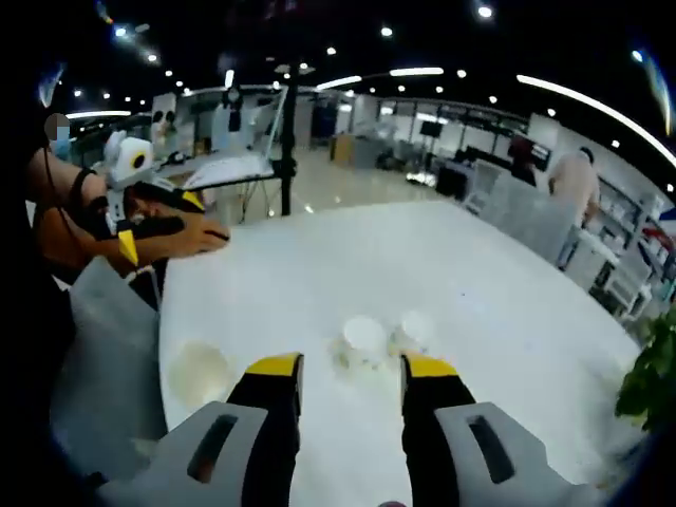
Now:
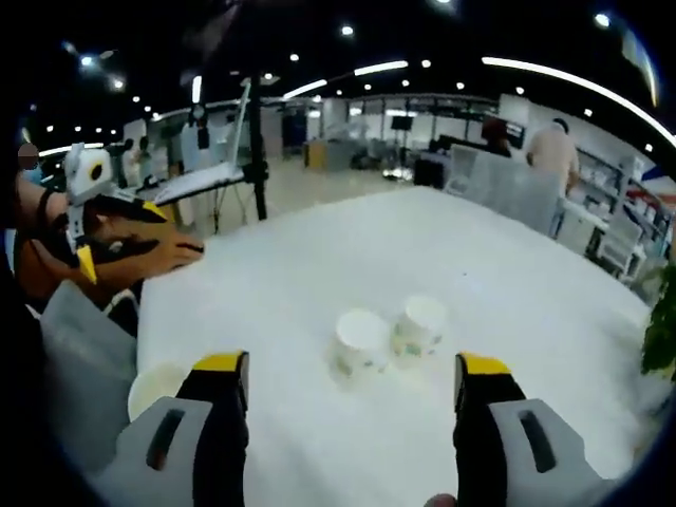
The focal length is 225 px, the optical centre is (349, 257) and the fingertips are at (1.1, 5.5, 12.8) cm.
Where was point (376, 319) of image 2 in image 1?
[377, 326]
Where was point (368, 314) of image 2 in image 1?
[369, 320]
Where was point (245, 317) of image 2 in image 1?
[264, 308]
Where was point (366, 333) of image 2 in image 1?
[366, 336]
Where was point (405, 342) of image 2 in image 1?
[398, 348]
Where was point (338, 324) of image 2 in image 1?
[345, 327]
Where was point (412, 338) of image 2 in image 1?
[404, 346]
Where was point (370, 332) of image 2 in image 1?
[369, 336]
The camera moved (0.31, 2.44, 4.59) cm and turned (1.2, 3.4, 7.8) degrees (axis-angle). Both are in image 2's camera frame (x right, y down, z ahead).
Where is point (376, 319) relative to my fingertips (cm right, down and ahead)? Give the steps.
In image 1: (377, 326)
Lens distortion: small
Without the rotation = (377, 326) rotated by (-1.2, -3.4, -7.8) degrees = (373, 327)
Disparity in y = 327 - 319 = 8 px, too small to triangulate
Depth by eye ~ 21.7 cm
Right of the camera ~ 2.7 cm
Down from the camera ~ 6.2 cm
Offset = (right, down, depth) - fingertips = (2.7, 6.2, 21.7) - (1.1, 5.5, 12.8) = (1.6, 0.7, 8.9) cm
If I closed now, would that point be between the fingertips? no
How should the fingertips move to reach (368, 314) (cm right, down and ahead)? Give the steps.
In image 1: (369, 320)
Lens distortion: too large to triangulate
Depth by eye ~ 22.1 cm
Right of the camera = (x - centre x) * depth / focal length = (368 - 349) * 22.1 / 225 = 1.9 cm
Down from the camera = (y - centre y) * depth / focal length = (314 - 257) * 22.1 / 225 = 5.6 cm
Offset = (right, down, depth) - fingertips = (1.9, 5.6, 22.1) - (1.1, 5.5, 12.8) = (0.8, 0.1, 9.3) cm
If I closed now, would that point be between the fingertips? no
